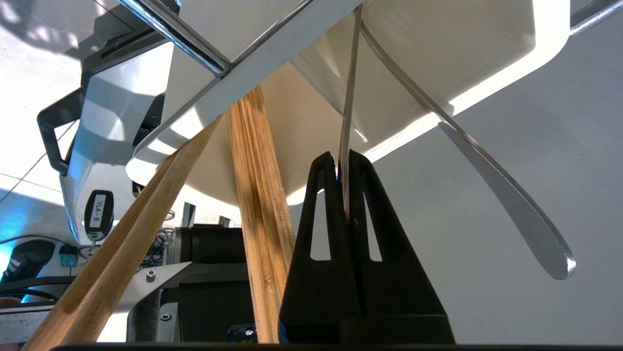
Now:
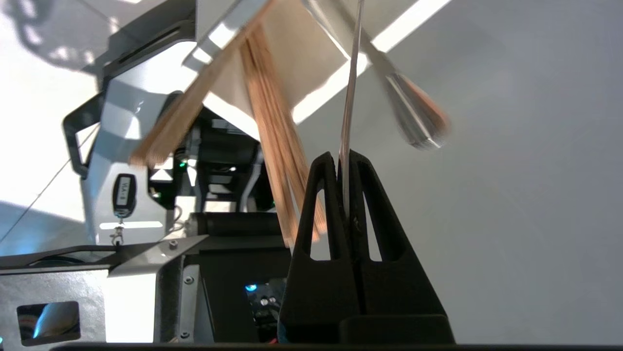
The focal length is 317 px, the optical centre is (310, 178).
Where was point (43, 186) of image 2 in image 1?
[25, 171]
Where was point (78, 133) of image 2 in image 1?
[55, 129]
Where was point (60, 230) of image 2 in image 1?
[44, 214]
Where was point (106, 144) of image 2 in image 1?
[87, 143]
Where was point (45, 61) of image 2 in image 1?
[22, 41]
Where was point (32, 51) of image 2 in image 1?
[8, 30]
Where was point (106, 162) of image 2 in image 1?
[87, 161]
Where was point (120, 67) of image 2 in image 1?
[101, 64]
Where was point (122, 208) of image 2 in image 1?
[95, 231]
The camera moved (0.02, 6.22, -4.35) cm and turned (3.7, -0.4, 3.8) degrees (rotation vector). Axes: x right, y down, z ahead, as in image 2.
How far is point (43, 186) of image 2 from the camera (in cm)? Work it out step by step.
In image 1: (25, 171)
Lens distortion: small
Corrected for the turn = (25, 171) rotated by (-3.7, 0.4, -3.8) degrees = (29, 210)
Parallax in y = 210 − 186 = 24 px
Pixels from centre = 210 − 178 = 32 px
Depth = (focal length × move down − pixels from centre × move ahead) ÷ parallax = (317 × 6.22 − 32 × (-4.35)) ÷ 24 = (1971.74 − (-139.2)) ÷ 24 = 2110.94 ÷ 24 = 88.0 cm
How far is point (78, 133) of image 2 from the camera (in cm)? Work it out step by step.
In image 1: (55, 129)
Lens distortion: small
Corrected for the turn = (55, 129) rotated by (-3.7, 0.4, -3.8) degrees = (58, 167)
Parallax in y = 167 − 133 = 34 px
Pixels from centre = 167 − 178 = -11 px
Depth = (focal length × move down − pixels from centre × move ahead) ÷ parallax = (317 × 6.22 − (-11) × (-4.35)) ÷ 34 = (1971.74 − 47.85) ÷ 34 = 1923.89 ÷ 34 = 56.6 cm
